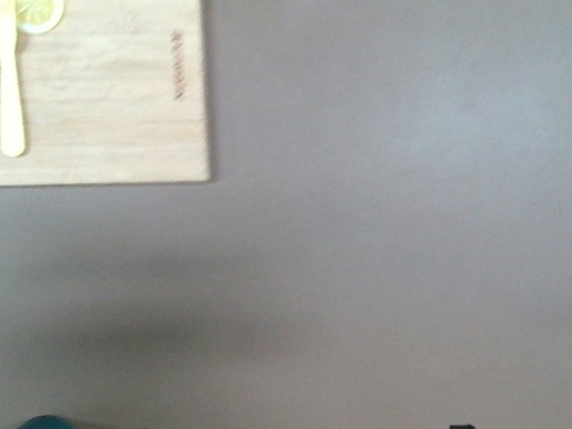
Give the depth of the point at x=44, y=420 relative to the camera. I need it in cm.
58.8 cm

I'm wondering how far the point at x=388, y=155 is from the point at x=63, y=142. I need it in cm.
34.6 cm

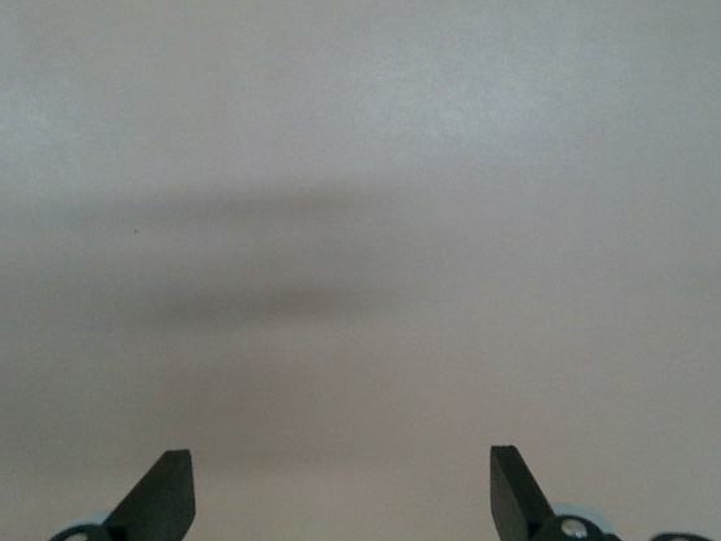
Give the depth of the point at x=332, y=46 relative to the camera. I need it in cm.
48.3 cm

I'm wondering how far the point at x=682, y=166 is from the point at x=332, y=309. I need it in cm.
38.9 cm

